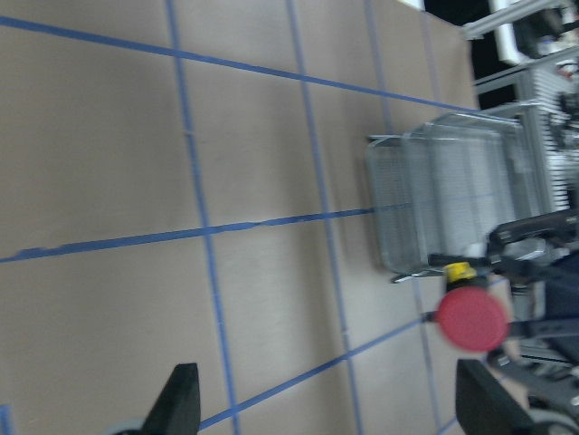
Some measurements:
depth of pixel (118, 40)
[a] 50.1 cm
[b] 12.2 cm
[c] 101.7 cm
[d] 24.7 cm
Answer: [a] 50.1 cm
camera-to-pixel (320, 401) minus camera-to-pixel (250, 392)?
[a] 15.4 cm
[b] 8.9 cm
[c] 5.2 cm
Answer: [b] 8.9 cm
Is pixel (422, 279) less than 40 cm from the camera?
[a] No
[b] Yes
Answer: [a] No
